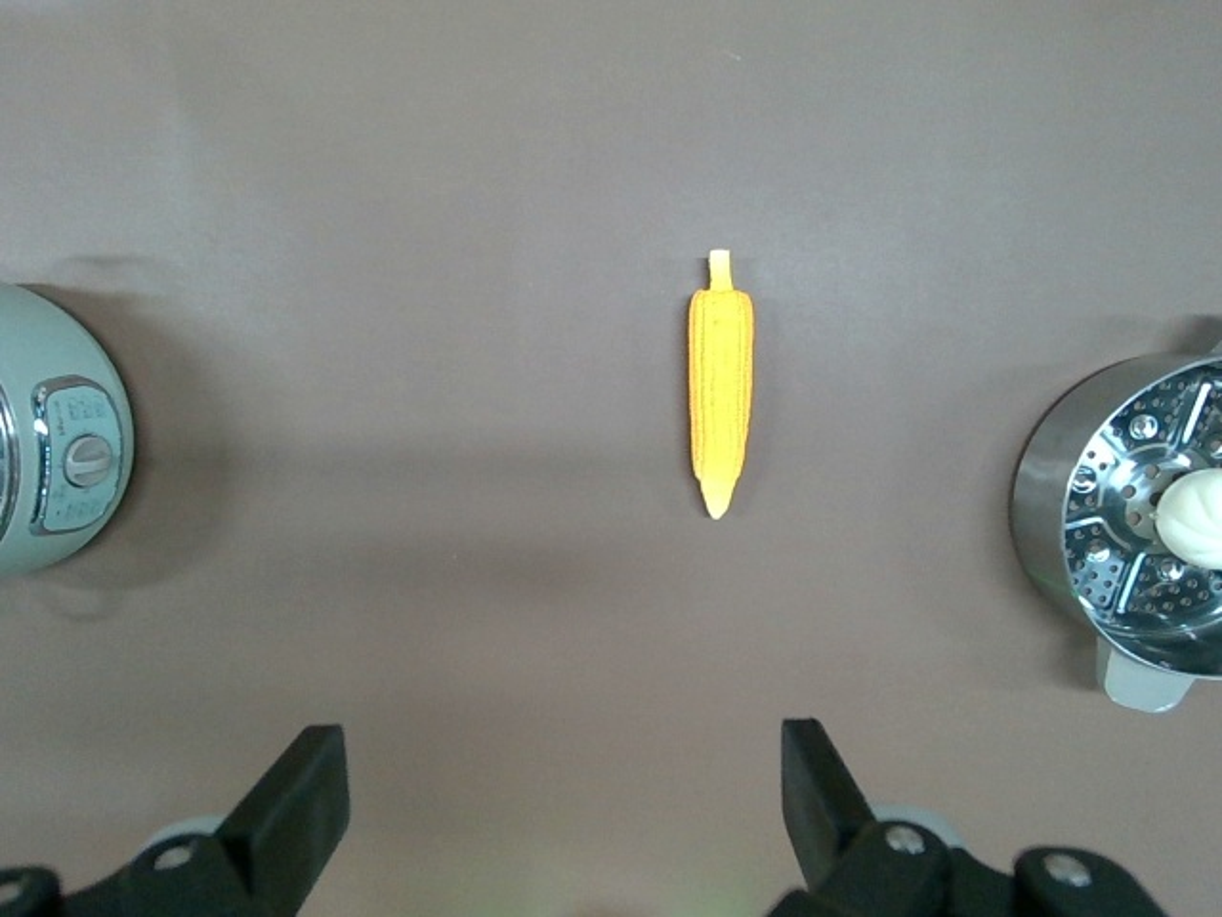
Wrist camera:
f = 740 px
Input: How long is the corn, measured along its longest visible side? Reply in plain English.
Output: 21.0 centimeters.
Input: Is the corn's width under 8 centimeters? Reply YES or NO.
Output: YES.
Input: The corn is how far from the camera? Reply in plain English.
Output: The depth is 56.5 centimeters.
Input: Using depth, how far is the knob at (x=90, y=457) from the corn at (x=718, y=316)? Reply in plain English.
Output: About 49.6 centimeters.
